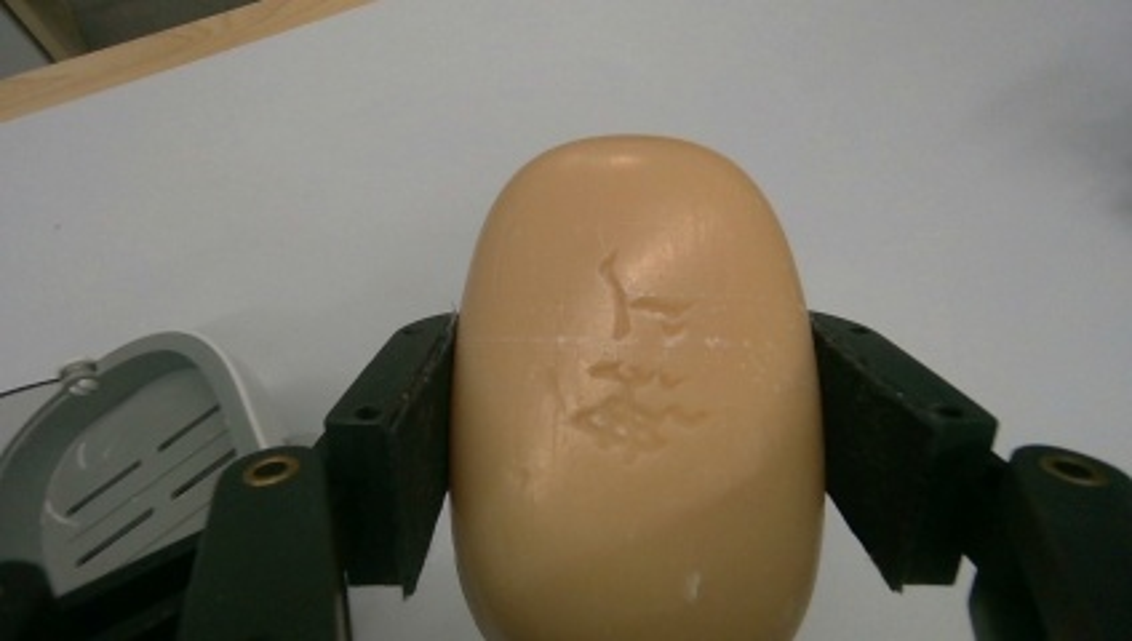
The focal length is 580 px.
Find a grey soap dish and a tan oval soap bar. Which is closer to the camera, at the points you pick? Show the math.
Grey soap dish: at (116, 458), depth ~ 17.0 cm
Tan oval soap bar: at (639, 484), depth ~ 7.1 cm
Depths: 7.1 < 17.0
Answer: tan oval soap bar
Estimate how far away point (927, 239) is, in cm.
25.5
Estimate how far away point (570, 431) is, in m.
0.07
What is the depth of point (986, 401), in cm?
21.4
